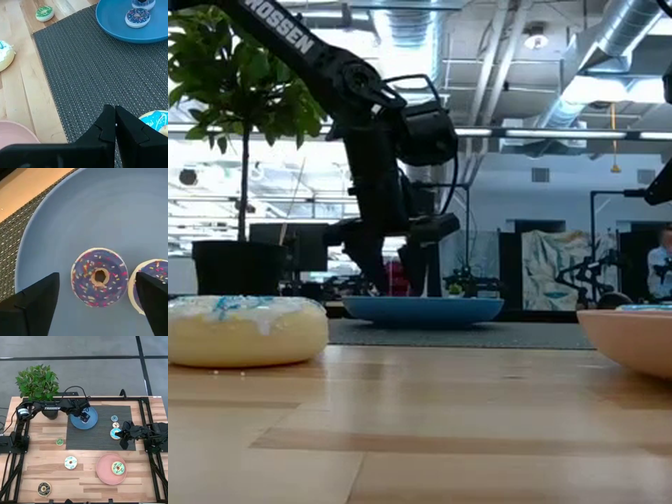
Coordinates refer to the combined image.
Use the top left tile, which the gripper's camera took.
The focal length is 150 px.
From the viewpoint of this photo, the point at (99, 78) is 11 inches away.
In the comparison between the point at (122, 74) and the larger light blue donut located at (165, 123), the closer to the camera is the larger light blue donut located at (165, 123).
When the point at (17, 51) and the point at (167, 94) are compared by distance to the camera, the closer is the point at (167, 94).
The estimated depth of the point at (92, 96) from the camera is 10 inches.
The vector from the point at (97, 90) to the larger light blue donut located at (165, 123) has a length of 5 inches.
